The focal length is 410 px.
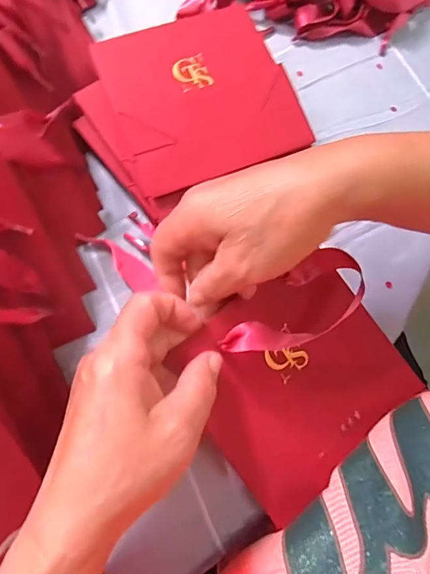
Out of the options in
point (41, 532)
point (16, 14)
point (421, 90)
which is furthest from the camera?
point (421, 90)

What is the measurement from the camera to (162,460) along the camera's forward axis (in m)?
0.20

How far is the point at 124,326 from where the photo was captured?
215 millimetres

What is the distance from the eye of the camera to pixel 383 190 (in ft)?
0.64

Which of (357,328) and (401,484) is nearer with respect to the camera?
(401,484)

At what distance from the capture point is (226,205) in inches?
8.16

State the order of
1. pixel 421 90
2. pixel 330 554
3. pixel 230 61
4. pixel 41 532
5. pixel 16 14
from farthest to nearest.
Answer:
pixel 421 90 > pixel 230 61 > pixel 16 14 > pixel 330 554 > pixel 41 532

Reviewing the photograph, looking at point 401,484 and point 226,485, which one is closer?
point 401,484

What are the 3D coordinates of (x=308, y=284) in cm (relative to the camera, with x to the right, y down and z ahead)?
(6.4, -0.4, 28.5)

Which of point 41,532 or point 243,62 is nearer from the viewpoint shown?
point 41,532

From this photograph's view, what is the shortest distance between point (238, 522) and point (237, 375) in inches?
3.90

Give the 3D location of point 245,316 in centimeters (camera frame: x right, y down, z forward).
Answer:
(1.9, 1.7, 26.4)

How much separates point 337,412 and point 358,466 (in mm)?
38

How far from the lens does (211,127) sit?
29.8cm

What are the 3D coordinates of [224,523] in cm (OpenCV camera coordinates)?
(0.5, 14.9, 28.5)

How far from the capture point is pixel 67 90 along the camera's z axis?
12.33 inches

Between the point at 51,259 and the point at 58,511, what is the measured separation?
0.14 meters

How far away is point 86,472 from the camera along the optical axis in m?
0.19

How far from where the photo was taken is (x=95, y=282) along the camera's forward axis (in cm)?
30.4

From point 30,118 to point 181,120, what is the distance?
10.7 cm

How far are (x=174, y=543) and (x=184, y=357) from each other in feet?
0.38

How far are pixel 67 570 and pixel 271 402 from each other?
0.456ft

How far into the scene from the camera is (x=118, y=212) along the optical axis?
12.55 inches
